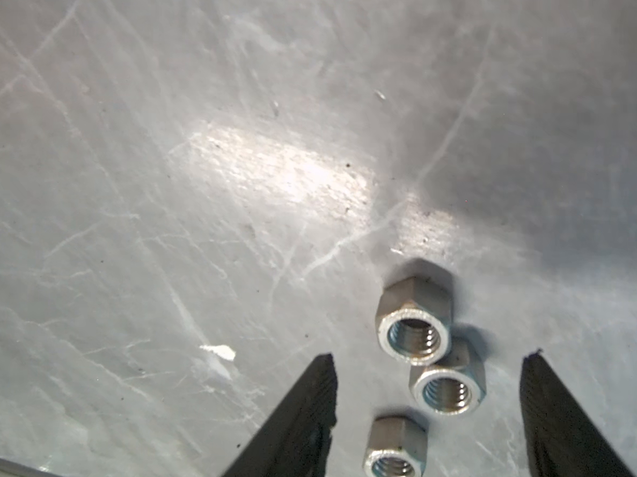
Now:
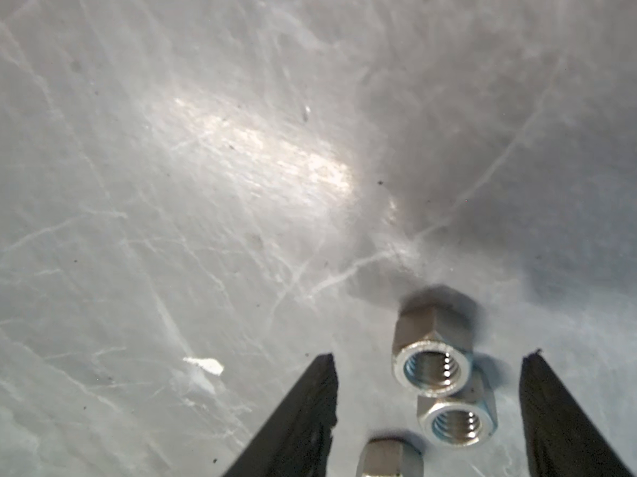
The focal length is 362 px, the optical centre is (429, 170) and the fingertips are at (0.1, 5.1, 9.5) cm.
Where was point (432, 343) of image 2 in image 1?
[409, 311]
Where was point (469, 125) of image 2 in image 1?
[419, 103]
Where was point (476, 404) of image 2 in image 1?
[462, 372]
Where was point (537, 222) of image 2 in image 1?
[496, 189]
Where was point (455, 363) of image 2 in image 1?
[435, 330]
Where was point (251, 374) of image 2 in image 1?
[260, 358]
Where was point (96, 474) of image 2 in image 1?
[138, 463]
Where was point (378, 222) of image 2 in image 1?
[352, 203]
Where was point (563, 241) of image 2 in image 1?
[524, 205]
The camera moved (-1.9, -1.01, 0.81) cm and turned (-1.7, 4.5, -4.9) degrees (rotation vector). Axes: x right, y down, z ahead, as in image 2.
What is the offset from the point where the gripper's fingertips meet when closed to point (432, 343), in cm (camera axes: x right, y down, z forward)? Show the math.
In image 1: (409, 311)
Lens distortion: small
Corrected for the turn = (409, 311) rotated by (1.7, -4.5, 4.9) degrees = (369, 297)
Shift in x = 369 - 432 = -63 px
Pixels from centre = 369 - 429 = -60 px
Depth = (focal length * move right - pixels from centre * move ahead) / shift = (362 * (-1.9) - (-60) * 0.81) / (-63) = (-687.8 - (-48.6)) / (-63) = -639.2 / (-63) = 10.1 cm
Right of the camera ≈ 0.1 cm
Down from the camera ≈ 4.5 cm
From the fingertips = (right, down, depth) - fingertips = (0.1, 4.5, 10.1) - (0.1, 5.1, 9.5) = (0.0, -0.6, 0.6) cm
Between the fingers? maybe
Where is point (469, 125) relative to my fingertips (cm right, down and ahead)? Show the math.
In image 1: (419, 103)
Lens distortion: small
Corrected for the turn = (419, 103) rotated by (1.7, -4.5, 4.9) degrees = (397, 90)
Shift in x = 397 - 469 = -72 px
Pixels from centre = 397 - 429 = -32 px
Depth = (focal length * move right - pixels from centre * move ahead) / shift = (362 * (-1.9) - (-32) * 0.81) / (-72) = (-687.8 - (-25.92)) / (-72) = -661.88 / (-72) = 9.2 cm
Right of the camera = (x - centre x) * depth / focal length = (469 - 429) * 9.2 / 362 = 1.0 cm
Down from the camera = (y - centre y) * depth / focal length = (125 - 170) * 9.2 / 362 = -1.1 cm
From the fingertips = (right, down, depth) - fingertips = (1.0, -1.1, 9.2) - (0.1, 5.1, 9.5) = (0.9, -6.2, -0.3) cm
Between the fingers? no
